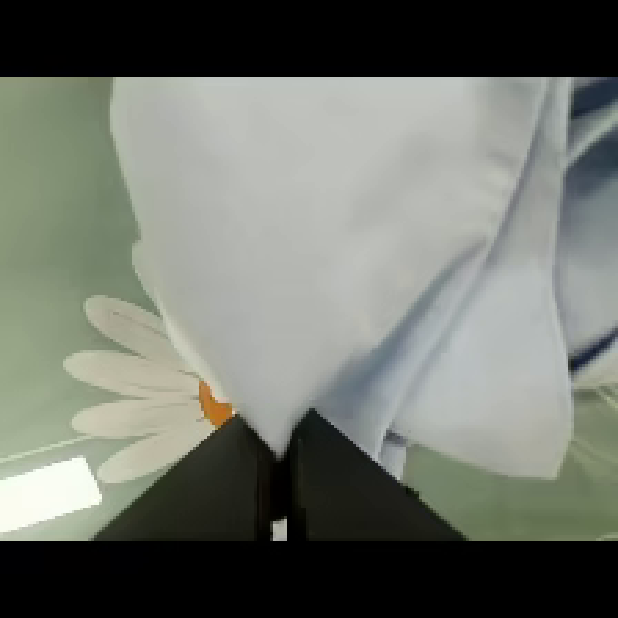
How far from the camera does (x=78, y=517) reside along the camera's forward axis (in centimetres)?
23.2

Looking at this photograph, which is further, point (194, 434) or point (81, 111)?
point (194, 434)

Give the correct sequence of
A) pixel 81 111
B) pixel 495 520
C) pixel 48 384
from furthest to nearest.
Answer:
1. pixel 495 520
2. pixel 48 384
3. pixel 81 111

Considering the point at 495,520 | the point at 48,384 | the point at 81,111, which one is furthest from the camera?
the point at 495,520

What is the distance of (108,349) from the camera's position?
0.676ft

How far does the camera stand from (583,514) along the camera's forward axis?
27.0 cm

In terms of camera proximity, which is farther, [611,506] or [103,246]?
[611,506]

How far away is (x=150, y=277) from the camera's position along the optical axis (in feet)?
0.645

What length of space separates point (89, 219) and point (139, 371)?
0.052m

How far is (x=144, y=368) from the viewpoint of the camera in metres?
0.211

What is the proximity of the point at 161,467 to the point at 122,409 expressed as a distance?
0.089ft

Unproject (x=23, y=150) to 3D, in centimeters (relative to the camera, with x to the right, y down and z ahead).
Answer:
(-7.0, -4.5, 17.6)

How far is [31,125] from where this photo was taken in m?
0.173

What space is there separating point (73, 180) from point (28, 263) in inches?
1.11

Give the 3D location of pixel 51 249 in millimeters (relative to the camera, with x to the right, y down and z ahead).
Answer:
(-68, -20, 189)

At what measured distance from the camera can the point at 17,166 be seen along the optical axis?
0.582 feet

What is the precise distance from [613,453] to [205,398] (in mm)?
161

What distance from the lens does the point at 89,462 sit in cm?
22.3

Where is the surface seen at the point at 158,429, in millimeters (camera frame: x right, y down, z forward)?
(-43, 37, 222)

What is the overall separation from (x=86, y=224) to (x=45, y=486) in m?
0.095

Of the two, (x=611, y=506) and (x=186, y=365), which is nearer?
(x=186, y=365)

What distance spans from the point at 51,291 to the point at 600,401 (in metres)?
0.195

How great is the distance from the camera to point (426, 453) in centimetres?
24.4
